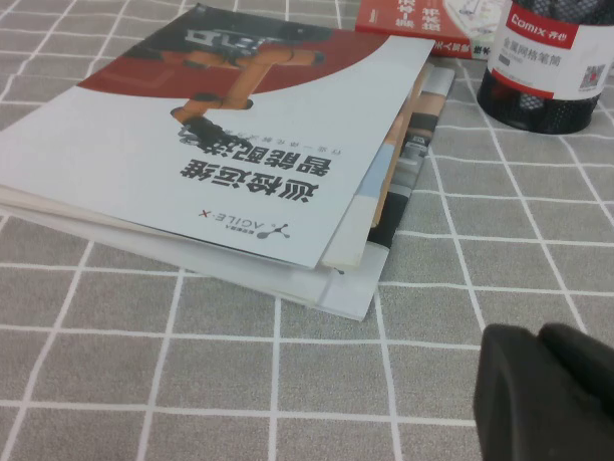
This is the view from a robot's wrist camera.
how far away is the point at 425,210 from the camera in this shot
35.7cm

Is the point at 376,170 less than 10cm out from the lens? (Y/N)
N

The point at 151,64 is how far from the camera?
44.9cm

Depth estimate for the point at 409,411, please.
25.1cm

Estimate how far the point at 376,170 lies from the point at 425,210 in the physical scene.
3.8cm

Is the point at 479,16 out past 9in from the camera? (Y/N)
Y

